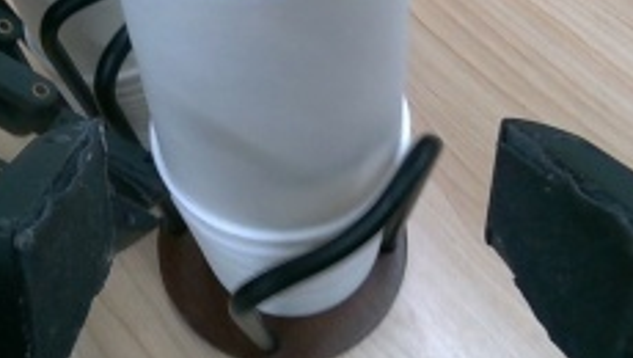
Note to self: check how much farther the spot at pixel <34, 128> is from the camera than the spot at pixel <309, 37>. -> Roughly 62 millimeters.
What is the distance between the camera and the spot at pixel <444, 353>? -> Roughly 256 millimeters.
What's the camera depth reading for the spot at pixel <397, 353>? -> Roughly 255 millimeters.
Okay, the spot at pixel <326, 301> versus the spot at pixel <477, 26>: which one's closer to the camera? -> The spot at pixel <326, 301>.
distance the spot at pixel <474, 246> and the spot at pixel <397, 353> -> Roughly 58 millimeters.
depth from camera for the spot at pixel <474, 246> -> Roughly 274 millimeters.
